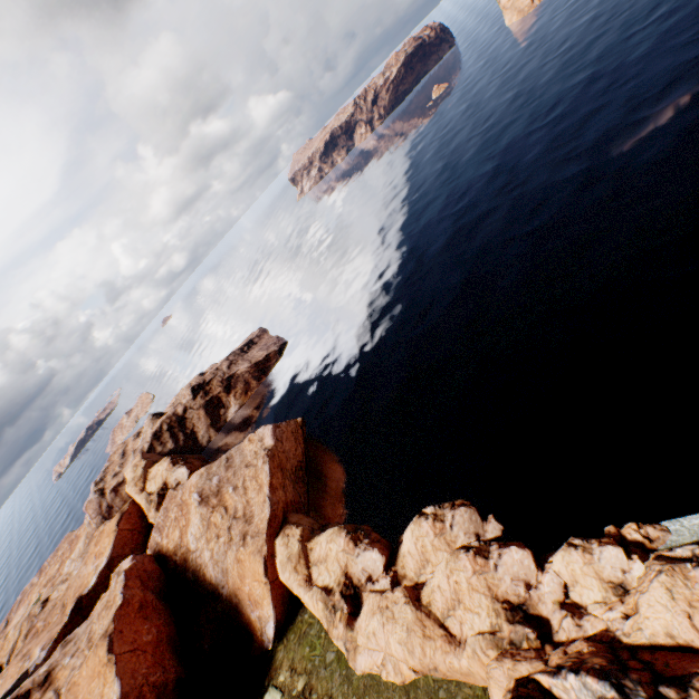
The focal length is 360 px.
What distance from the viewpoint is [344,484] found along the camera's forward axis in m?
41.3

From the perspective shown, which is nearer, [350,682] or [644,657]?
[644,657]

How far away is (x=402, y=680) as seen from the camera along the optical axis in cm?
2343

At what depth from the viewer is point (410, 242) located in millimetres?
67711

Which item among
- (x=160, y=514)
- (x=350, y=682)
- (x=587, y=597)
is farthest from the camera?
(x=160, y=514)

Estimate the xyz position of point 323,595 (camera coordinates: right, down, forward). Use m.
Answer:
(-2.12, 20.01, 29.07)

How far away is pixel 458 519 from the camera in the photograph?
2840 cm

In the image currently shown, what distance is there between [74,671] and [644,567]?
48968 mm

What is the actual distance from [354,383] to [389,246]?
114 ft

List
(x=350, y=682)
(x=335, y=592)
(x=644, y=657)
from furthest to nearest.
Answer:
1. (x=335, y=592)
2. (x=350, y=682)
3. (x=644, y=657)

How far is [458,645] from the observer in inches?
851

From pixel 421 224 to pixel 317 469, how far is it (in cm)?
4924

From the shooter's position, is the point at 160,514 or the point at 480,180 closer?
the point at 160,514

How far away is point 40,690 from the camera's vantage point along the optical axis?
39.2 m

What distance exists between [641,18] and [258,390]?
9377 cm

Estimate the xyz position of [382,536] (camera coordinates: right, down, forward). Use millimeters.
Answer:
(3134, 17626, 33695)

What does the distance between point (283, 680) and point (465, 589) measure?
18.3m

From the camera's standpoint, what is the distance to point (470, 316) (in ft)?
143

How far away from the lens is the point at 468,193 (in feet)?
209

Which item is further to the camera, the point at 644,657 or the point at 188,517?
the point at 188,517

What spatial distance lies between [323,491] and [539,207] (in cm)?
4608

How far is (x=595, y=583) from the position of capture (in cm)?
2011

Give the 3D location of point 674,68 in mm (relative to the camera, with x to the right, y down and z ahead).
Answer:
(41421, -35766, 45220)
